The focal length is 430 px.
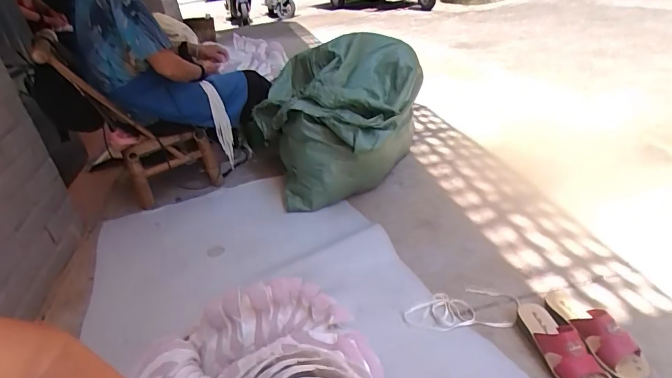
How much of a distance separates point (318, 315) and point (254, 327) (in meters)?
0.121

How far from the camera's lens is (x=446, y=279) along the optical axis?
1081 mm

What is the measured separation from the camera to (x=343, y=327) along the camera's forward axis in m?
0.842

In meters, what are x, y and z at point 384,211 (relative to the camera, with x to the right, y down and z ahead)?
(0.155, 0.071, 1.389)

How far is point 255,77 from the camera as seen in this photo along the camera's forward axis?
1555mm

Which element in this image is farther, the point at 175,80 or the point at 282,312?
the point at 175,80

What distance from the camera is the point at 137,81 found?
128.0 cm

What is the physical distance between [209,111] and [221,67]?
19.0cm

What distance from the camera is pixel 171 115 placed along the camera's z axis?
1334 millimetres

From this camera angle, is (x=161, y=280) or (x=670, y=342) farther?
(x=161, y=280)

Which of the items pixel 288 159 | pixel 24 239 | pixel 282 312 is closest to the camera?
pixel 282 312

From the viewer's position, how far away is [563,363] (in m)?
0.789

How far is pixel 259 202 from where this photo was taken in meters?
1.436

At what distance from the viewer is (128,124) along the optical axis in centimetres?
135.8

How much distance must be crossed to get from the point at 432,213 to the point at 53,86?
125.5 centimetres

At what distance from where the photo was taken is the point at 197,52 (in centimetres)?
158.8

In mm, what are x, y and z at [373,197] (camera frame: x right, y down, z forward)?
(124, 29, 1411)

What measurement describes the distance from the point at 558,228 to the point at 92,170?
1667 millimetres

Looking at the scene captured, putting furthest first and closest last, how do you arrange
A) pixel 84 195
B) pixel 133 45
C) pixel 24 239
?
1. pixel 84 195
2. pixel 133 45
3. pixel 24 239

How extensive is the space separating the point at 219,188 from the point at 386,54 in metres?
0.753

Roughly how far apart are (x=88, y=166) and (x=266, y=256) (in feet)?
3.088

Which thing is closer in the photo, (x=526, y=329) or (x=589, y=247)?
(x=526, y=329)

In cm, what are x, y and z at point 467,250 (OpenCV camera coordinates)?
(35.2, 16.5, 115.6)
